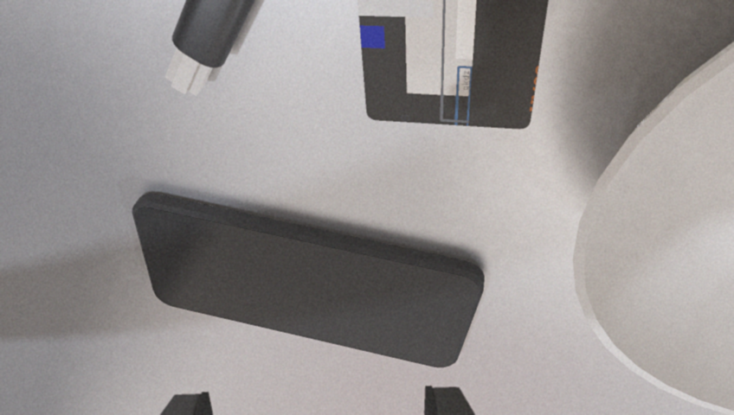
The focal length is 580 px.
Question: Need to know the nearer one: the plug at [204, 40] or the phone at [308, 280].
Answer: the plug

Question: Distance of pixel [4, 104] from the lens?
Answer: 23.1 cm

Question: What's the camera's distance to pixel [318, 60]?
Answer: 18.9 cm

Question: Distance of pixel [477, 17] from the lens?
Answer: 16.8 cm

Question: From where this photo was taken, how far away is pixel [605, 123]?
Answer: 18.3 cm

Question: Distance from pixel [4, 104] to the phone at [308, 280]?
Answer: 14.1 cm

